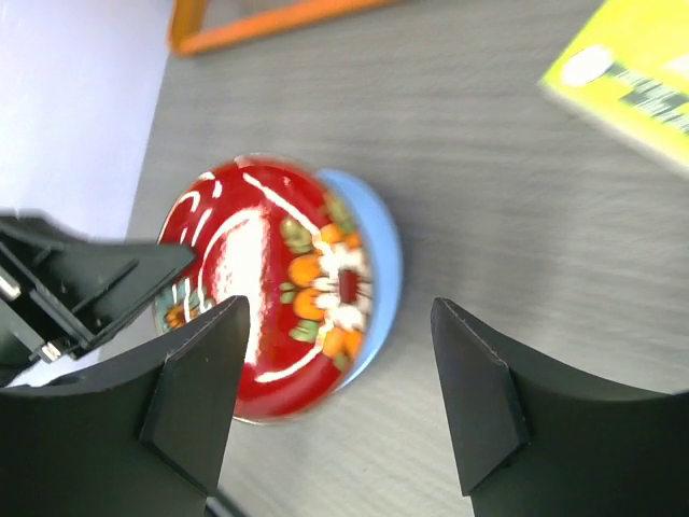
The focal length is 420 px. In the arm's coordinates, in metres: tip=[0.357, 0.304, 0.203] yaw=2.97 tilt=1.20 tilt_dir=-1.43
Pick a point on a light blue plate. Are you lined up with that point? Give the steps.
Light blue plate: pixel (369, 210)
Going straight down, the gripper lands at: (506, 328)
Gap right in the picture ≈ -0.090 m
Gap up in the picture ≈ 0.094 m
Picture right, in the arm's axes = (cos(yaw), sin(yaw)) = (cos(2.97), sin(2.97)) = (-0.985, 0.171)
Picture up, in the arm's axes = (-sin(yaw), cos(yaw)) = (-0.171, -0.985)
Move = gap right × picture right + gap up × picture up = -0.090 × (-0.985, 0.171) + 0.094 × (-0.171, -0.985) = (0.073, -0.108) m
New position = tip + move = (0.357, 0.304) + (0.073, -0.108) = (0.430, 0.196) m
Distance to move = √(0.073² + (-0.108)²) = 0.130 m
Lined up (within 0.02 m)? 0.130 ≥ 0.02, so no
